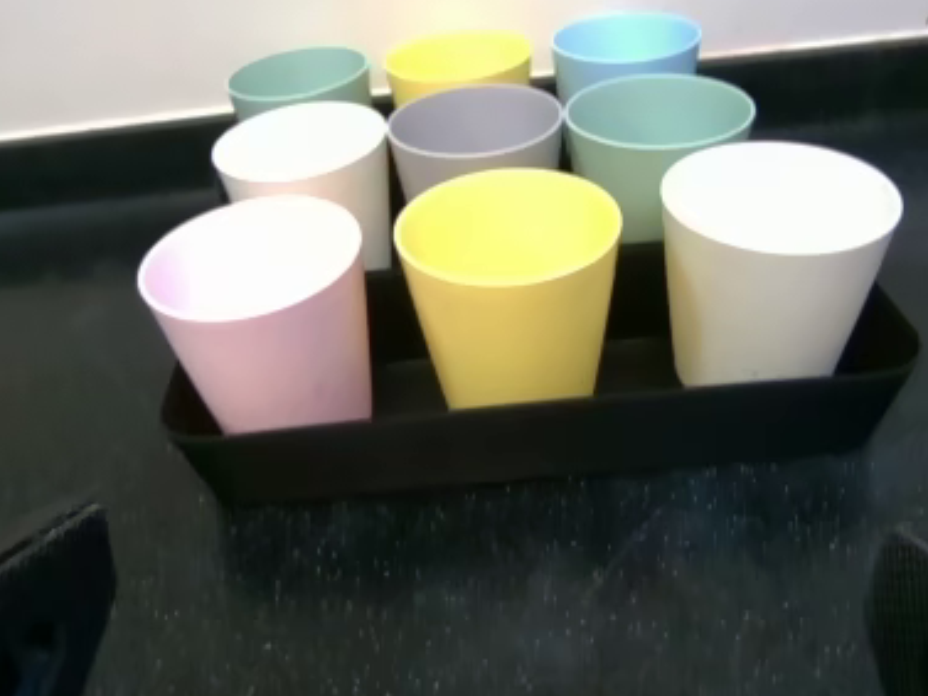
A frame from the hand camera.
If the white cup at x=779, y=207 were nudged slightly rightward in the image, would it get farther sideways from the yellow cup at x=505, y=232?

yes

Which horizontal direction in the image must a gripper holding the white cup at x=779, y=207 go to deliver it to the yellow cup at x=505, y=232, left or right?

left

Which side of the photo is the green cup at x=643, y=119 on, left or right?

right

